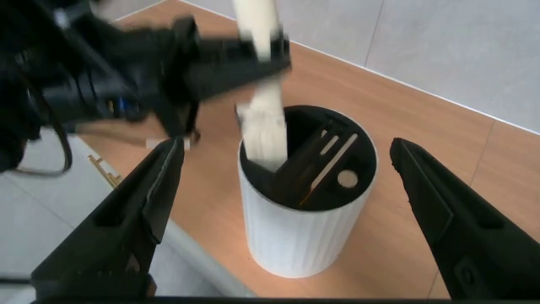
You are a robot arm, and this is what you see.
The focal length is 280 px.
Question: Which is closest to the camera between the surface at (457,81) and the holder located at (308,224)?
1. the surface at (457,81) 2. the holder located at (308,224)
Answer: 2.

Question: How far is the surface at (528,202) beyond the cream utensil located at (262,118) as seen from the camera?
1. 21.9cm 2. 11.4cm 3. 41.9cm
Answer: 1.

